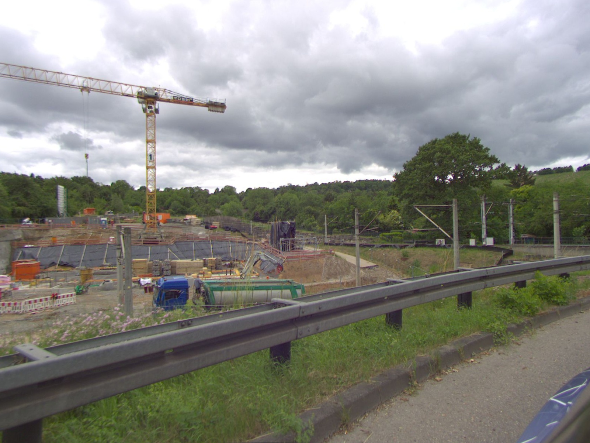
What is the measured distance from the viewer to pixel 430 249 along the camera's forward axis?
53.7 metres

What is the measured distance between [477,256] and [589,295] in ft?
146

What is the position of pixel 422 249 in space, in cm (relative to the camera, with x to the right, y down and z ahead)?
(1848, 385, 5506)

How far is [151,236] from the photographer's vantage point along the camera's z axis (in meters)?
66.6

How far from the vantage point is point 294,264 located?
49.7 metres

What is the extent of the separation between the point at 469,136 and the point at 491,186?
10.1 metres

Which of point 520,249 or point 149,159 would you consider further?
point 149,159

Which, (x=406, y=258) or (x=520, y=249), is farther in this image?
(x=406, y=258)

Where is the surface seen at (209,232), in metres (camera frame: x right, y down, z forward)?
(-17.25, 2.19, 72.82)

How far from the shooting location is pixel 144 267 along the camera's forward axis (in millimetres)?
51255

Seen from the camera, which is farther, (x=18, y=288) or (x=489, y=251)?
(x=489, y=251)

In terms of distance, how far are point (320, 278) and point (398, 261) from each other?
13195mm

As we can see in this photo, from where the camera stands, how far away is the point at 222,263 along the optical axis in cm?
5632

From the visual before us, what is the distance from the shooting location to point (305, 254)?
55987 mm

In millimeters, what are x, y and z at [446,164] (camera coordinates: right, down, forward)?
(25518, -9367, 64305)

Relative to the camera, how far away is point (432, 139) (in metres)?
73.0

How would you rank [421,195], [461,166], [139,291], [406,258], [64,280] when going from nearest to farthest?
1. [139,291]
2. [64,280]
3. [406,258]
4. [461,166]
5. [421,195]

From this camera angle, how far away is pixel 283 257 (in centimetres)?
5214

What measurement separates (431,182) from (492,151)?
15522 millimetres

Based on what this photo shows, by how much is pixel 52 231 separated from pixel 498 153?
81228mm

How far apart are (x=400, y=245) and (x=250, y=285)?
39.3m

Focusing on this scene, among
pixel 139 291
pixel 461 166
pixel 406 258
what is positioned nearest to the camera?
pixel 139 291

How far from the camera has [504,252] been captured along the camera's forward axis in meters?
47.2
